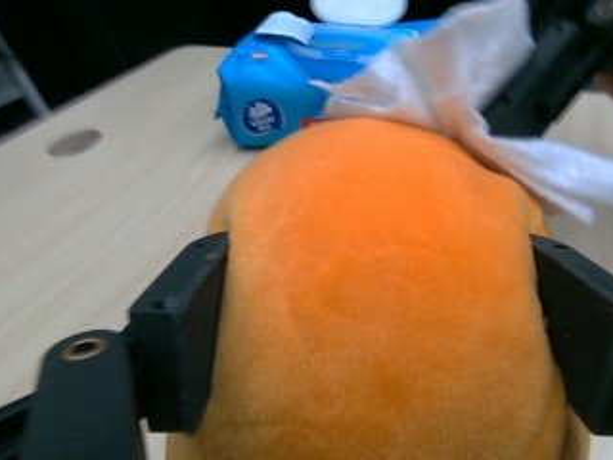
In terms of distance to the camera, between pixel (491, 148) and pixel (334, 298) the larger belongs to pixel (491, 148).
In camera coordinates, the tissue at pixel (495, 87) has a depth of 11.0 centimetres.
The range from the camera to pixel (102, 240) is 29.7 centimetres.
The depth of pixel (263, 58) is 31.7 centimetres.
Pixel (472, 414) is at a depth of 6.4 centimetres.
Between pixel (525, 315) and pixel (87, 135), the lens is nearest to pixel (525, 315).
Pixel (472, 414) and the tissue at pixel (495, 87) are 8.6 centimetres apart.
The distance of pixel (102, 240) from pixel (334, 298) is about 26.7 centimetres.
